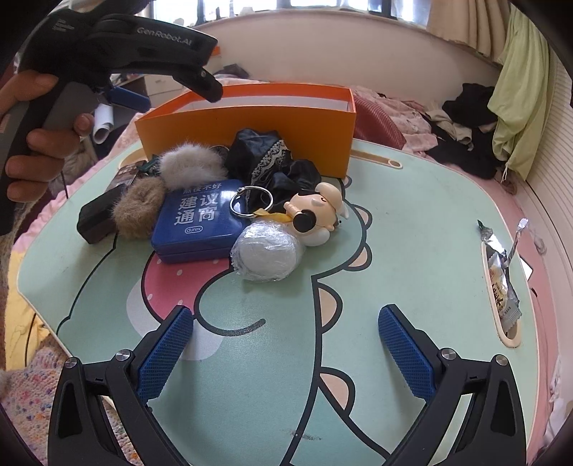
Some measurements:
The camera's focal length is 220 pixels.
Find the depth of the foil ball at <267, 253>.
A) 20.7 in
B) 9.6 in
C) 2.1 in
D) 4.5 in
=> D
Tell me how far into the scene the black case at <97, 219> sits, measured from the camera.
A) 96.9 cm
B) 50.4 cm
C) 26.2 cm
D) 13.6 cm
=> D
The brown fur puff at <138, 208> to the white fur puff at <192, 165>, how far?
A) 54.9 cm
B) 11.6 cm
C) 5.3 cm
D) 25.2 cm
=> C
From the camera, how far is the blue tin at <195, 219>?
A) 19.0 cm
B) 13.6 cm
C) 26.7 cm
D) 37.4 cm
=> B
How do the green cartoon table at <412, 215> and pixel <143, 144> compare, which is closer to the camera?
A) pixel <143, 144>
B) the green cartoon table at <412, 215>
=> B
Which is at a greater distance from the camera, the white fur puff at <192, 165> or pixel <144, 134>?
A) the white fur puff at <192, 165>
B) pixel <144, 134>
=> B
